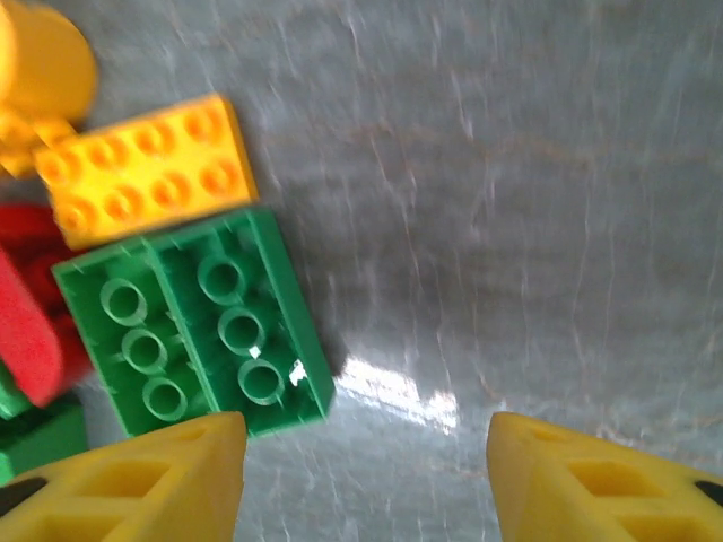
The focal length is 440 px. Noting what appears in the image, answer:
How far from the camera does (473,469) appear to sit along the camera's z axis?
151 millimetres

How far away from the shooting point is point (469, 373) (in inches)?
5.74

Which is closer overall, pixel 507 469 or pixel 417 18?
pixel 507 469

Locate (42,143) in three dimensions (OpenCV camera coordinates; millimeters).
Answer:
(-100, -38, 135)

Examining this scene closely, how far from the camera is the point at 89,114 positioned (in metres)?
0.14

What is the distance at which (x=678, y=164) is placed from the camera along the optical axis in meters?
0.13

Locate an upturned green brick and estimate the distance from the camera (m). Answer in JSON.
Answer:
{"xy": [191, 328], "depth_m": 0.127}

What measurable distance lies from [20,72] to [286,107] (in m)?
0.07

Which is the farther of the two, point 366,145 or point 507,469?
point 366,145

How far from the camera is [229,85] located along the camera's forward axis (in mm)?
138

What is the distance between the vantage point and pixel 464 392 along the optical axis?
147mm

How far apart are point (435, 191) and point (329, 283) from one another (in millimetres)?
45

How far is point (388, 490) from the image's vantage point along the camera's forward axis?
0.509 feet

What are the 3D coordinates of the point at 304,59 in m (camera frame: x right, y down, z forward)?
(-0.019, -0.064, 0.135)

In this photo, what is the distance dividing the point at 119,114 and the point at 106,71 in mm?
14

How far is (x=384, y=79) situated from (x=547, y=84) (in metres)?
0.05

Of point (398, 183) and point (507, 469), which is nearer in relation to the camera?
point (507, 469)

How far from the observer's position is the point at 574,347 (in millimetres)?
141
